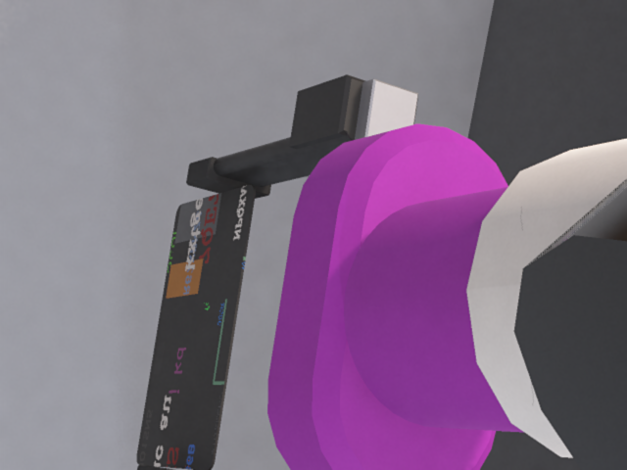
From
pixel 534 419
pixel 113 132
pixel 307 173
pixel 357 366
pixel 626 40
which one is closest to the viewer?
pixel 534 419

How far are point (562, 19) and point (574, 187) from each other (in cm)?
97.2

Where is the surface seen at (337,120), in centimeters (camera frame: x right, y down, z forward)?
(0.6, -3.0, 36.9)

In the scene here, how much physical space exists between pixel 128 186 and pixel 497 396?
4.838ft

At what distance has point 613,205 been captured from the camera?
20.4cm

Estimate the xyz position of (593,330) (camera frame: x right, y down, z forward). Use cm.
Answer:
(4.2, 1.4, 21.4)

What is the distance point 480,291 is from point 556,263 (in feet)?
0.184

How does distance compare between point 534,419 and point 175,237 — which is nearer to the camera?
point 534,419

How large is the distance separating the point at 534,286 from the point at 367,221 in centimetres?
10.9

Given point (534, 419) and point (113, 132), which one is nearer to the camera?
point (534, 419)

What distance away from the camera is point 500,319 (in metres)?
0.262

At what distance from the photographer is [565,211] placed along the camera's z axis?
252 millimetres

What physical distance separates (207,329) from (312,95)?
8.8 centimetres

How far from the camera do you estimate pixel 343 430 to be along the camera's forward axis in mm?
318

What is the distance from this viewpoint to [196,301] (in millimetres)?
444

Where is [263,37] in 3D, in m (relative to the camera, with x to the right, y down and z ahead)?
(-0.065, -0.255, 1.841)

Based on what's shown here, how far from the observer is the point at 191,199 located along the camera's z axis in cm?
172.1

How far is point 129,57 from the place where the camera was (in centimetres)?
180.4

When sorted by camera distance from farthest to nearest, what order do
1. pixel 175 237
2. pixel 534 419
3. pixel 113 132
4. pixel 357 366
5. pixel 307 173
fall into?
1. pixel 113 132
2. pixel 175 237
3. pixel 307 173
4. pixel 357 366
5. pixel 534 419

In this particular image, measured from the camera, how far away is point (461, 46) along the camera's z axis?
1.869m

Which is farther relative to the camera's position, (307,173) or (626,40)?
(626,40)

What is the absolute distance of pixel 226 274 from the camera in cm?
42.9

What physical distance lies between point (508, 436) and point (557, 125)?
255mm
